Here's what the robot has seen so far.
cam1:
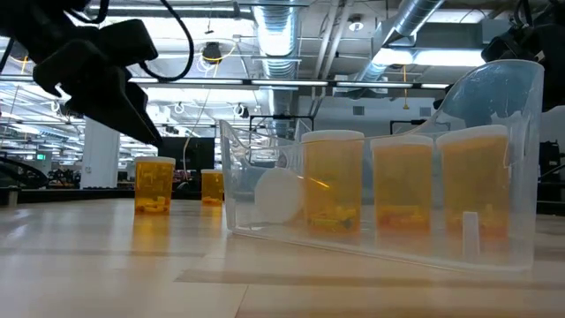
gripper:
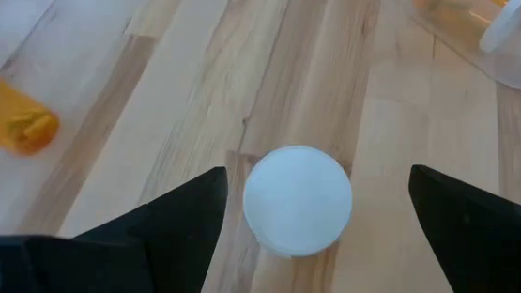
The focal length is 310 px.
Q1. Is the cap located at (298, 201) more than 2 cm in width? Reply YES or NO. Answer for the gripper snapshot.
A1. YES

